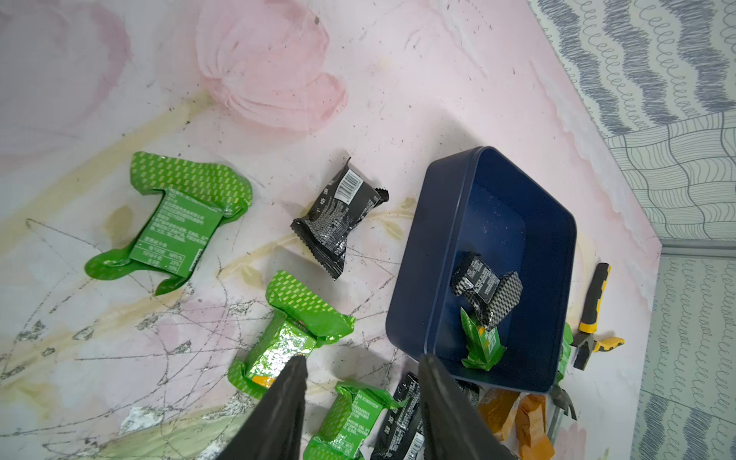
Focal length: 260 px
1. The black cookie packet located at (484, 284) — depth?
Approximately 272 mm.
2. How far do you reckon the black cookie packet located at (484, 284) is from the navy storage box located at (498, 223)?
Approximately 87 mm.
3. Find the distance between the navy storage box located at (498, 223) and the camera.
Approximately 319 mm.
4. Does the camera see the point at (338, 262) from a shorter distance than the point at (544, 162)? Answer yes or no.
Yes.
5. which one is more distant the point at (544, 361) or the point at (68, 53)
The point at (544, 361).
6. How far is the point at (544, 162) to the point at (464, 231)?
Approximately 200 mm.
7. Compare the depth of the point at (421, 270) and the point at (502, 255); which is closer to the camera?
The point at (421, 270).
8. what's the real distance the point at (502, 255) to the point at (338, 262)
Approximately 228 mm.
